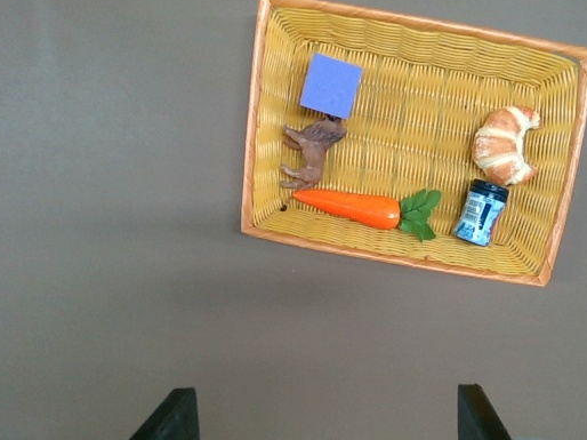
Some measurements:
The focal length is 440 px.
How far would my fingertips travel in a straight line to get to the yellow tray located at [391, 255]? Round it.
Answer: Approximately 39 centimetres.
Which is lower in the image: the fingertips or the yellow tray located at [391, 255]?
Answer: The fingertips.
